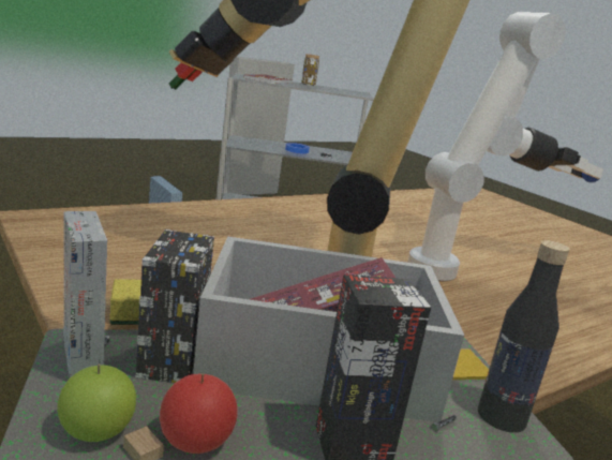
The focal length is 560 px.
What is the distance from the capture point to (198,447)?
540 mm

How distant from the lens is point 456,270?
1.09 metres

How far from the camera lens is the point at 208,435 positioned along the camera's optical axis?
0.54m

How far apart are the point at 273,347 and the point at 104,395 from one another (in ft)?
0.63

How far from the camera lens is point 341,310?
1.859 feet

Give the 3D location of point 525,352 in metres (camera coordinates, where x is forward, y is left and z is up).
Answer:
(0.640, -0.250, -0.139)

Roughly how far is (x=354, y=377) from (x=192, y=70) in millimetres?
557

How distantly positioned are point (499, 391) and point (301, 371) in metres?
0.24

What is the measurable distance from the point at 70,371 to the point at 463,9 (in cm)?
69.0

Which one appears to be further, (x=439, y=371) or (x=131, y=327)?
(x=131, y=327)

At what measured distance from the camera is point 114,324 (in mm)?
768

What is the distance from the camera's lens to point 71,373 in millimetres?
635

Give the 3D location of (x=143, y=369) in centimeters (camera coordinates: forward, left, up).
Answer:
(66.1, 19.3, -16.5)

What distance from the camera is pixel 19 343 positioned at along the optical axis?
1.90 metres

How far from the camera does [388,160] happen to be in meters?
0.84

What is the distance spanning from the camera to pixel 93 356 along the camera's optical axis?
640 mm

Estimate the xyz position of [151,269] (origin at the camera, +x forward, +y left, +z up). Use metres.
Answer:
(0.618, 0.171, -0.044)

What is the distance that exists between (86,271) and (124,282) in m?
0.21

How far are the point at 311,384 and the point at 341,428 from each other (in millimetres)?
105
